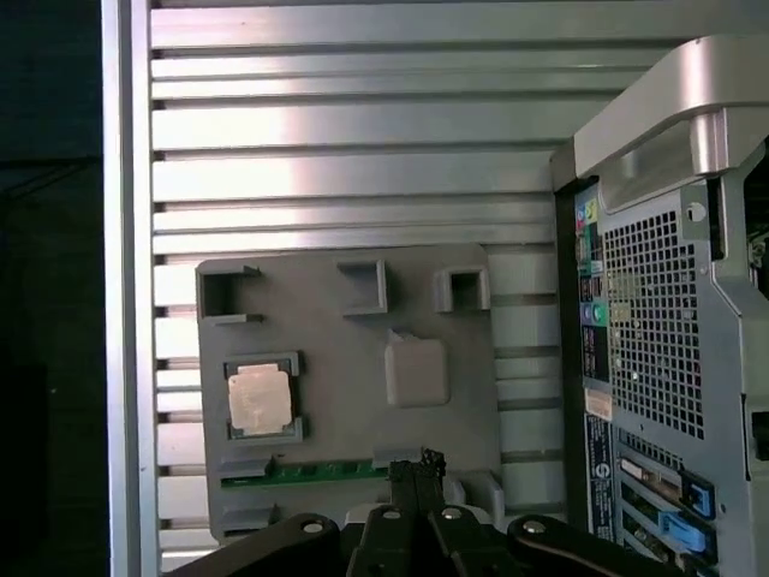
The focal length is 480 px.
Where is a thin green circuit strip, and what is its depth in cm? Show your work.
Location: (349, 469)
Edges: (227, 479), (373, 468)
Apparent size = √((373 - 227)² + (479 - 468)²) = 146 px
Physical size ≈ 10.2 cm
Distance from the camera = focal length · physical size / apparent size = 480 · 10.2 / 146 = 33.5 cm
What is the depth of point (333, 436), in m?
0.352
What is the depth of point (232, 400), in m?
0.336
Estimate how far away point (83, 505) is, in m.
1.162
